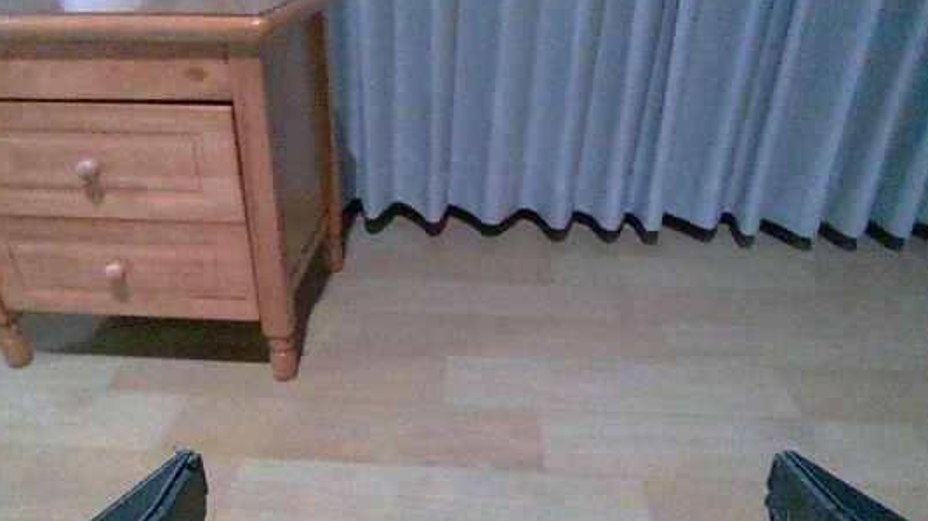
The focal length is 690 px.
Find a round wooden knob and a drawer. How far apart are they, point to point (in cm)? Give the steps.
Round wooden knob: at (87, 167), depth ≈ 84.0 cm
Drawer: at (26, 158), depth ≈ 84.4 cm
Offset in the image plane ≈ 7.9 cm
Depth offset = 84.4 - 84.0 = 0.4 cm
Distance = sqrt(offset in the image plane^2 + depth offset^2) = sqrt(7.9^2 + 0.4^2) = 7.9 cm
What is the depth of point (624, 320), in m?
1.182
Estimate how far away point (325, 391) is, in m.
1.003
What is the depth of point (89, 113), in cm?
81.1
